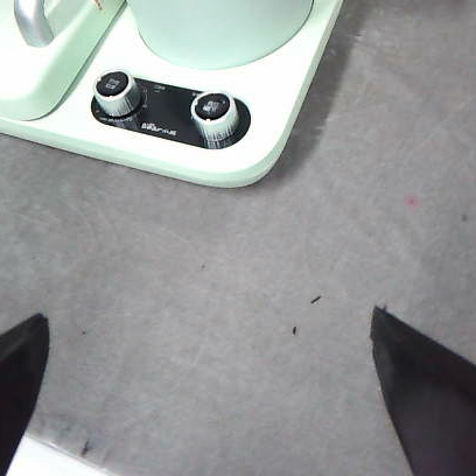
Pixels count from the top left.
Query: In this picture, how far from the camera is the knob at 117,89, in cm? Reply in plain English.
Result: The estimated depth of the knob at 117,89 from the camera is 40.6 centimeters.
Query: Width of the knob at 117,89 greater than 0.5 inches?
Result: Yes.
